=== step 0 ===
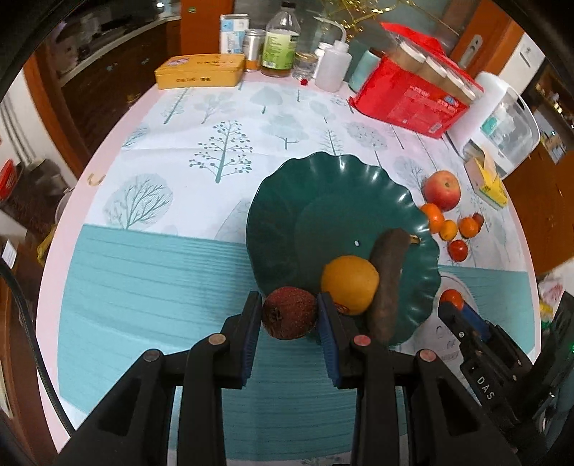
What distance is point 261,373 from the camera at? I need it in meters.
0.177 m
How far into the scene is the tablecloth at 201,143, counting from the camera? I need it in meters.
0.274 m
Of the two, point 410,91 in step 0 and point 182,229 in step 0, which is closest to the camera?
point 182,229 in step 0
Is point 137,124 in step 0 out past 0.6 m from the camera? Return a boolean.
false
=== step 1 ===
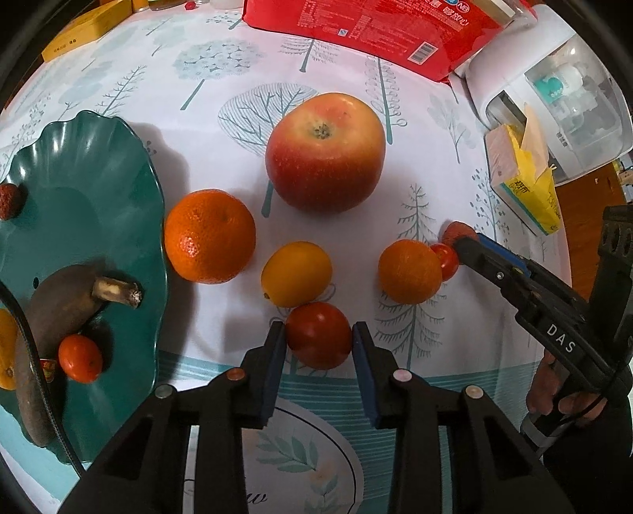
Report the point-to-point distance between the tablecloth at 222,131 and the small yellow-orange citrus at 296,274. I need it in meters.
0.116 m
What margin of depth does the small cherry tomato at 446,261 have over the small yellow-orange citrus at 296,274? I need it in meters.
0.033 m
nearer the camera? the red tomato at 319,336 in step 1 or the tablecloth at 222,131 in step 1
the red tomato
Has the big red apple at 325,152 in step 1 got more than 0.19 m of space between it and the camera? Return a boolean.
false
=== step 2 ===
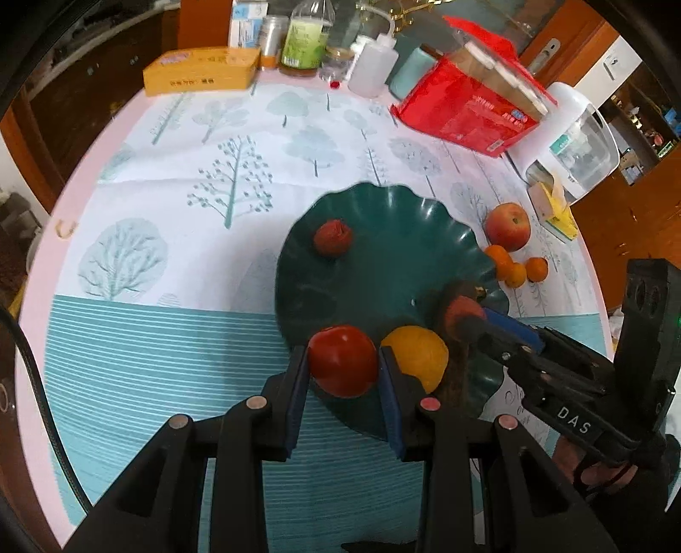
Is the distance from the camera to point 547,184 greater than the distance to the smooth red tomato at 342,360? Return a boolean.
true
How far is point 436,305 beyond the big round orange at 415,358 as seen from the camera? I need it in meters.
0.069 m
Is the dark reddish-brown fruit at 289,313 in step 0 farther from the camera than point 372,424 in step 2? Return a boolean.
false
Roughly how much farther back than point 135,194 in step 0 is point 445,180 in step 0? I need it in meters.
0.052 m
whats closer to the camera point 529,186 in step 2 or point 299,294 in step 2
point 299,294 in step 2
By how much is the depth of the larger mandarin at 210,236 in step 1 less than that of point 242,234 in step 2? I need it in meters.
0.119 m
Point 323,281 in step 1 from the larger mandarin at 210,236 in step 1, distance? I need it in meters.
0.057 m
